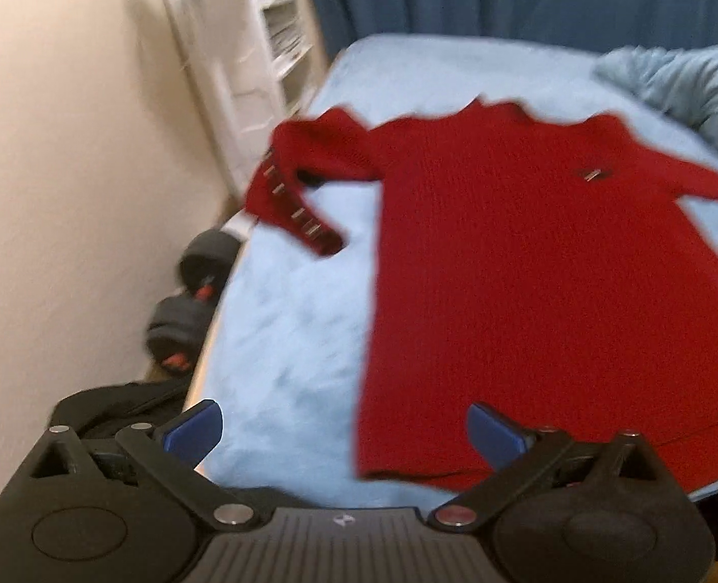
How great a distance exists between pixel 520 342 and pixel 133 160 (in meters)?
0.868

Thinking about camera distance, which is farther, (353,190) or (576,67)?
(576,67)

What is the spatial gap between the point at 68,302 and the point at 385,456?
2.151ft

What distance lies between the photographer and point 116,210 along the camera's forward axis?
691mm

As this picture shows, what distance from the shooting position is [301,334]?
1.066ft

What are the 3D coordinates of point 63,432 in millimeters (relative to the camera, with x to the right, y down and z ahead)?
(-79, 37, 73)

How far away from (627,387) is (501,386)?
0.387ft

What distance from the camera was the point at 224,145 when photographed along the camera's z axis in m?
1.068

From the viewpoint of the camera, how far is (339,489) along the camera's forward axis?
0.741 feet

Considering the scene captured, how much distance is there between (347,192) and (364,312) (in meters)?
0.205

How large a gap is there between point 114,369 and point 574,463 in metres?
0.837

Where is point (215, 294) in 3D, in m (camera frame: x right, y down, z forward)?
(-0.361, 0.005, 0.907)

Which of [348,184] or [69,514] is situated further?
[348,184]

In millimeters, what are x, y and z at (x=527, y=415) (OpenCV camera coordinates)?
(123, 88, 244)

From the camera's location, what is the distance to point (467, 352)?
28.6 cm

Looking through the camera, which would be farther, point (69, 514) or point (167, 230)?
point (167, 230)

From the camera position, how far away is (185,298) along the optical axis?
30.07 inches

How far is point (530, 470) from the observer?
0.239 feet

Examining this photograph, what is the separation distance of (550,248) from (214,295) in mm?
783

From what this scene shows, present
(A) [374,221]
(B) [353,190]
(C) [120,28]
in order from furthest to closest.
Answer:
(C) [120,28], (B) [353,190], (A) [374,221]

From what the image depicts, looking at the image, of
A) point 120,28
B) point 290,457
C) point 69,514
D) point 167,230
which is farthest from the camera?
point 167,230

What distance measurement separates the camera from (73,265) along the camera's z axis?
568 mm

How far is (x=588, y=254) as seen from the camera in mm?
353
